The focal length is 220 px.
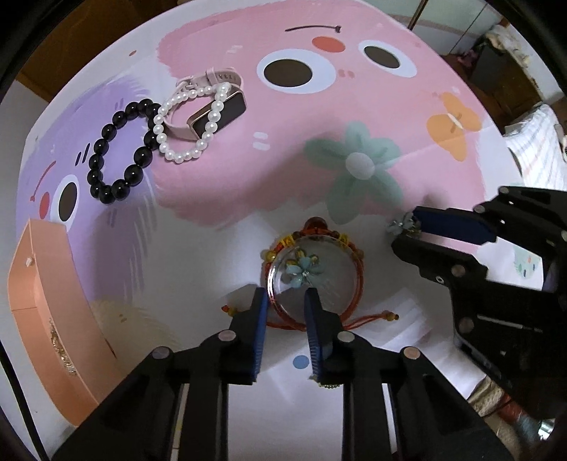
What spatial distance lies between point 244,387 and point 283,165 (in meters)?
0.150

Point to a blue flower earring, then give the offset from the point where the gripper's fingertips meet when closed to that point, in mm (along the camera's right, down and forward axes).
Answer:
(304, 270), offset (14, -18, -4)

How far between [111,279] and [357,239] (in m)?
0.180

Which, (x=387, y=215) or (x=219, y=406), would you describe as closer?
(x=219, y=406)

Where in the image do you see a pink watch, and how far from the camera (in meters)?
[232,111], 0.126 meters

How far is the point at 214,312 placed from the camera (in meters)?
0.126

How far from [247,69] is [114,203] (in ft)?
0.510

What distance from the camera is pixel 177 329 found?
0.125 metres

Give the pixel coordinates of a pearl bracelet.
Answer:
[190, 121]

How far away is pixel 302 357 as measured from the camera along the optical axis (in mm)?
123

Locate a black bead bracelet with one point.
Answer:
(116, 149)

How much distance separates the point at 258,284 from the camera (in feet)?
0.418

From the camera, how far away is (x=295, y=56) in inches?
5.69

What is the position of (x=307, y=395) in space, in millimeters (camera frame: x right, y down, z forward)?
(17, 105, 120)

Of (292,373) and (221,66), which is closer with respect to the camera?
(292,373)

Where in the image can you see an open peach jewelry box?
[45,304]

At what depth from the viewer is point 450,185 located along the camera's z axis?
0.437 ft

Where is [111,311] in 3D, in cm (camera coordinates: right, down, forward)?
(-13.4, 5.5, 12.6)

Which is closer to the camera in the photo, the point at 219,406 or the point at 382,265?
the point at 219,406

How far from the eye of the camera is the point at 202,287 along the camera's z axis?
0.418ft

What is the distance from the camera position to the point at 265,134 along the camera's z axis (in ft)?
0.447

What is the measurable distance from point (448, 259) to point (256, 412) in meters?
0.154

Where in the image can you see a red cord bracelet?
(349, 248)
